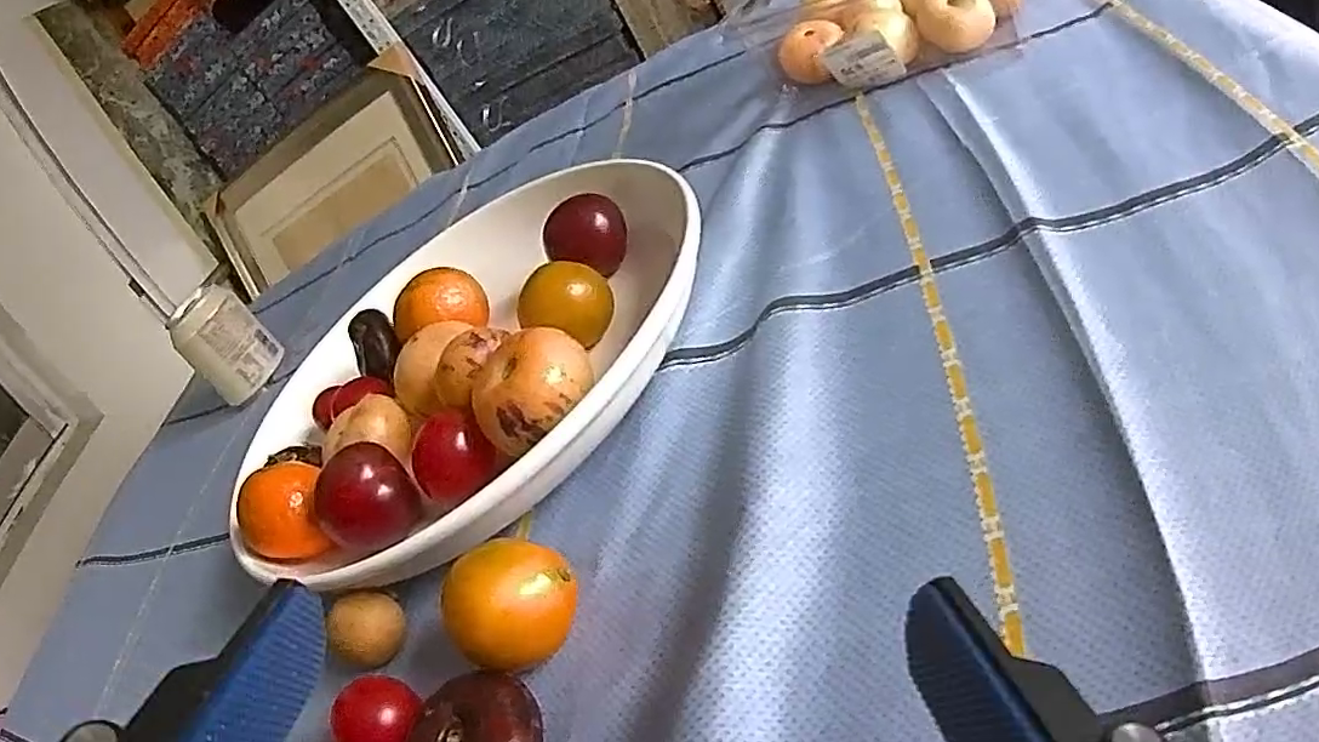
Question: Based on the image, is the orange-yellow fruit seen at (506, 594) less than 0.8 inches across? Answer yes or no.
Answer: No.

Question: If you start at the orange-yellow fruit seen at (506, 594) and move toward the small red tomato seen at (378, 709) in the picture, do you go down or up?
Answer: down

Question: to bring the orange-yellow fruit seen at (506, 594) to the white bowl seen at (500, 244), closer to camera or farther from camera?
Answer: farther

Question: In the displayed image, does the white bowl seen at (500, 244) lie down or up relative to the small red tomato seen at (378, 709)?
Answer: up

